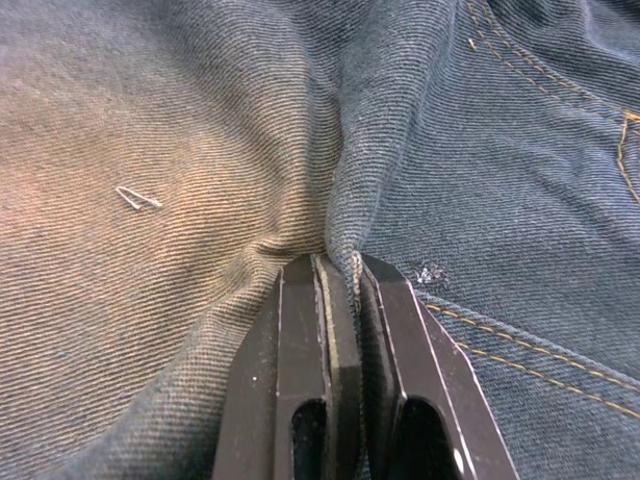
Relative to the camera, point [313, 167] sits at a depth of 10.2 cm.
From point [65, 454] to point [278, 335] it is 5.5 cm.
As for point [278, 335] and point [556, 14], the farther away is point [556, 14].
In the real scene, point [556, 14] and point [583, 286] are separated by 9.4 cm, point to point.
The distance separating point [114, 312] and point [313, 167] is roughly 5.8 cm.
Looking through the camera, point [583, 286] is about 10.4 cm away.
